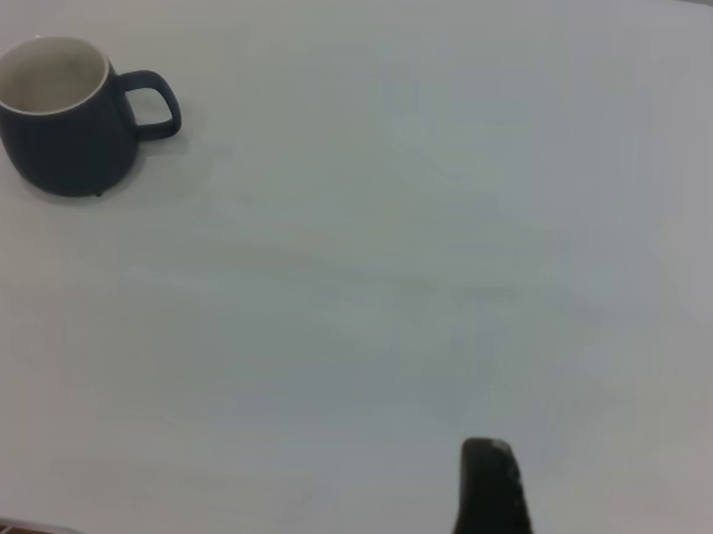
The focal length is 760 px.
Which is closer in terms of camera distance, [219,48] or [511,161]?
[511,161]

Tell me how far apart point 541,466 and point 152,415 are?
244 millimetres

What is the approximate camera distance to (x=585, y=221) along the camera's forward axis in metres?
0.571

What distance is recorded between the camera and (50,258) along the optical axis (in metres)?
0.539

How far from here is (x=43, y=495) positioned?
45.0 cm

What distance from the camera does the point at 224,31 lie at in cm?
66.6

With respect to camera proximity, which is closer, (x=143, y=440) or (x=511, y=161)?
(x=143, y=440)

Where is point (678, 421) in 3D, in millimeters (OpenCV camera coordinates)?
(206, 99, 487)

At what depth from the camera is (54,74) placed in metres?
0.553

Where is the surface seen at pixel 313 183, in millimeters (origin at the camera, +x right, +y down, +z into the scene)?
(-32, -64, 582)

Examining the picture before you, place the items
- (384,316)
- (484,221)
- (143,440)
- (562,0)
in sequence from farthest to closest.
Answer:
1. (562,0)
2. (484,221)
3. (384,316)
4. (143,440)

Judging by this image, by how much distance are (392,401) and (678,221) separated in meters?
0.262

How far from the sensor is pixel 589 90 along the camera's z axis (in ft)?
2.111

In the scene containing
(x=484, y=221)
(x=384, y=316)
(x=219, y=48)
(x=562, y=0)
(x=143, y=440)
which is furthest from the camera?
(x=562, y=0)

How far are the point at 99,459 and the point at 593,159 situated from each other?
0.420m

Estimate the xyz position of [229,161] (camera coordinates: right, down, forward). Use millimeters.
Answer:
(-97, -82, 591)

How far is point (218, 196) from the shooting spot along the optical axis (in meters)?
0.572

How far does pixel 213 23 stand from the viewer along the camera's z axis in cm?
67.1

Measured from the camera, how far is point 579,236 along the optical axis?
56.3cm

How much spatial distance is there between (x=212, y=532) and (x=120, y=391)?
0.359 ft

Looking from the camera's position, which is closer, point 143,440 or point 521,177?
point 143,440

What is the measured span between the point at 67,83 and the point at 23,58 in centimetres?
3.3

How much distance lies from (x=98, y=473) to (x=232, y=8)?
1.377ft
